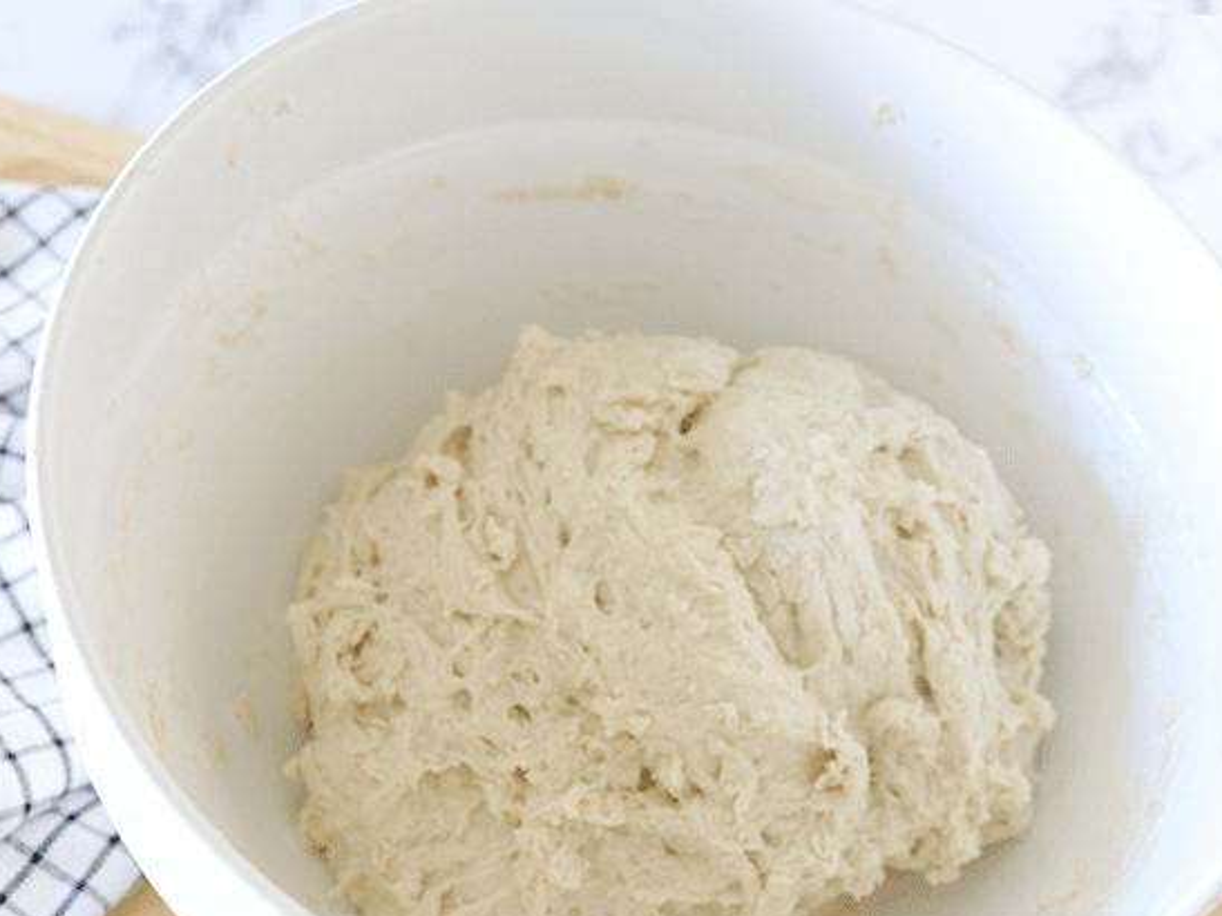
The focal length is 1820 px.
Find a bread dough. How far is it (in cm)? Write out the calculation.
Position in the image: (664, 669)
Edge pixels: (302, 809), (1033, 541)
Apparent size = √((1033 − 302)² + (809 − 541)²) = 779 px
True size ≈ 17.0 cm
Depth = focal length × true size ÷ apparent size = 1820 × 17.0 ÷ 779 = 39.7 cm
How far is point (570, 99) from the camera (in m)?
0.413
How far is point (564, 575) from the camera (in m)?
0.404
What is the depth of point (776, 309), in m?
0.456
